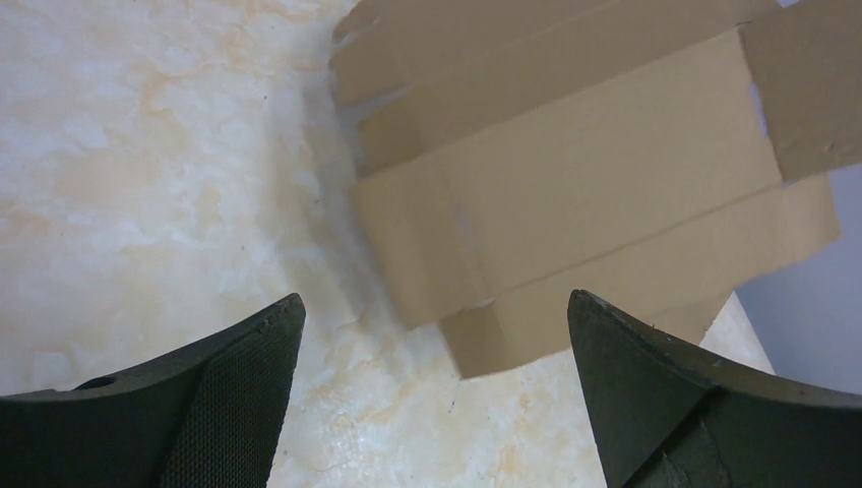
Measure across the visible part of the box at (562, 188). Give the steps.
Actual size ≈ 26.8 cm
Edges: (355, 188), (827, 188)
Apparent size = 827 − 355 = 472 px
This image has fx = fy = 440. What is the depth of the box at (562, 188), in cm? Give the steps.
Distance = focal length × actual size / apparent size = 440 × 26.8 / 472 = 25.0 cm
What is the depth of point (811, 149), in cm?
23.5
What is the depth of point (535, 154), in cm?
24.0
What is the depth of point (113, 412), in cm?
6.2
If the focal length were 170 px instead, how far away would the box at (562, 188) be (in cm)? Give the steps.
Distance = focal length × actual size / apparent size = 170 × 26.8 / 472 = 9.7 cm
